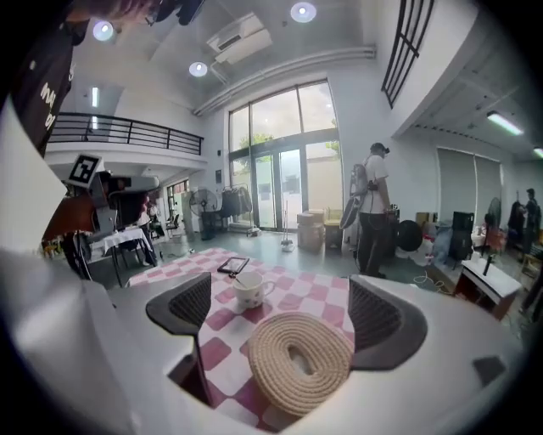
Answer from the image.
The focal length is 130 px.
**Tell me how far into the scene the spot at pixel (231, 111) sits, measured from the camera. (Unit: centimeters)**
~385.4 cm

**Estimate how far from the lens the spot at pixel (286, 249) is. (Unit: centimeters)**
~246.3 cm

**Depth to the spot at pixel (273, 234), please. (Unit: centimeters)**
~365.2 cm

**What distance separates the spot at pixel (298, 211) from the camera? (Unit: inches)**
~134.3 in

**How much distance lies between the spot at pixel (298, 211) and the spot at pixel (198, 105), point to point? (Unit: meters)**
~5.381 m

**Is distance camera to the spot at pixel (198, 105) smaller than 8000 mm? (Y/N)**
Y

